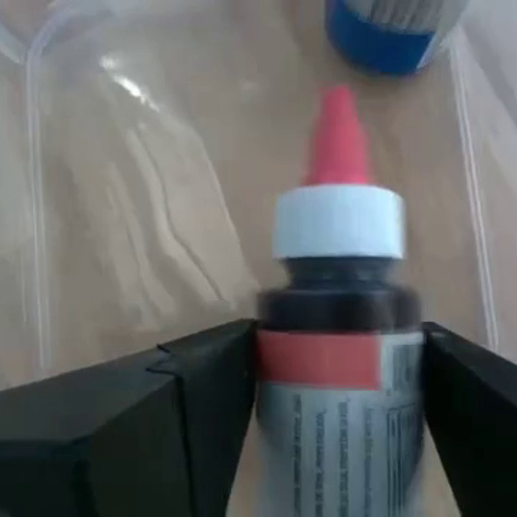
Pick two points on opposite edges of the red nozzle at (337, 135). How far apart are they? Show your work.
Physical size ≈ 1.1 cm
Endpoints: (312, 136), (364, 134)
Size in the image = √((364 - 312)² + (136 - 134)²) = 52 px
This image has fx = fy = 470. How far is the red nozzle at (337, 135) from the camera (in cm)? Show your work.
Depth = focal length × physical size / size in the image = 470 × 1.1 / 52 = 9.9 cm
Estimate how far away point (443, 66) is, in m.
0.127
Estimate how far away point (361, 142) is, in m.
0.099
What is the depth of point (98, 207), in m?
0.131
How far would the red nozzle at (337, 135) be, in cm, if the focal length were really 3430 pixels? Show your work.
Depth = focal length × physical size / size in the image = 3430 × 1.1 / 52 = 72.6 cm
